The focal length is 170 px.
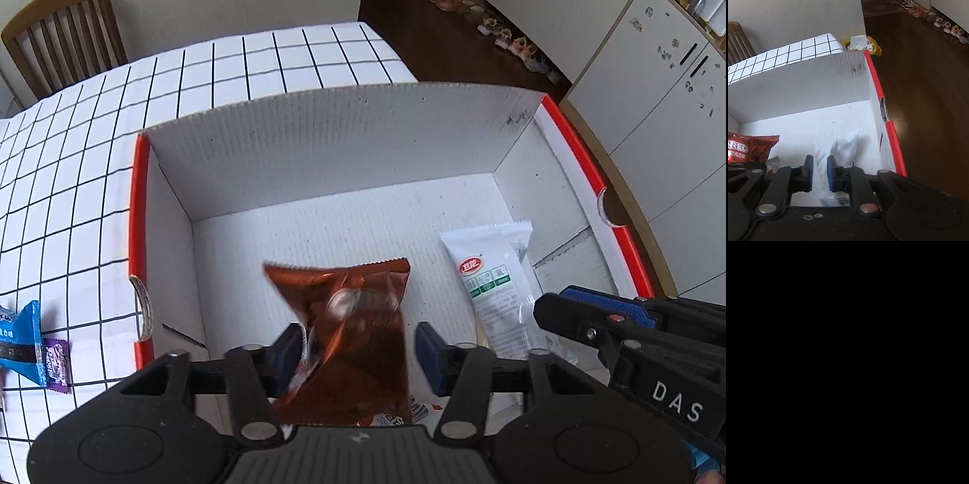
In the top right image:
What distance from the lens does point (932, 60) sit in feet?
4.460

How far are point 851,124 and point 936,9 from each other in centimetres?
220.2

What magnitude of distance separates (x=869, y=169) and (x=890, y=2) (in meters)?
2.655

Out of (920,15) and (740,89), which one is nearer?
(740,89)

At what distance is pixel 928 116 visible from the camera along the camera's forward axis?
107.6 centimetres

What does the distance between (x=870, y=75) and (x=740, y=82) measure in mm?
192

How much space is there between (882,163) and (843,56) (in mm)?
155

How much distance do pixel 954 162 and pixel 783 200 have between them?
1095mm

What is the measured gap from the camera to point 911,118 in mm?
1084

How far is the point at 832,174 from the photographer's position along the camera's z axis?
0.101m

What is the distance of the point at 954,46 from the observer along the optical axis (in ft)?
4.746

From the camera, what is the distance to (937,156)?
0.925m

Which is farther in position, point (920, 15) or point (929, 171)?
point (920, 15)

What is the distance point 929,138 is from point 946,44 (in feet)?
3.760

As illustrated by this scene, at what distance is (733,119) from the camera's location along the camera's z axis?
282mm

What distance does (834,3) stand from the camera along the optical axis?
907mm

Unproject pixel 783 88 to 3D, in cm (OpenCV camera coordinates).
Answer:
(-10.0, -5.0, 24.9)

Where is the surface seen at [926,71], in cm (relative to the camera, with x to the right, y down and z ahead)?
(66.2, -40.1, 130.1)

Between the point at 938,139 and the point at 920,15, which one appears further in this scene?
the point at 920,15

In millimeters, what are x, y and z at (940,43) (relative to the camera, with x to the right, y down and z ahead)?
(1001, -776, 1482)

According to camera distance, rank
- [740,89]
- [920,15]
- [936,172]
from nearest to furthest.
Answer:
[740,89] < [936,172] < [920,15]

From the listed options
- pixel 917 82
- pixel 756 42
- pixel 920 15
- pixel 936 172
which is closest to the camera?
pixel 936 172

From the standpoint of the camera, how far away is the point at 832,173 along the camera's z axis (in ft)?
0.332
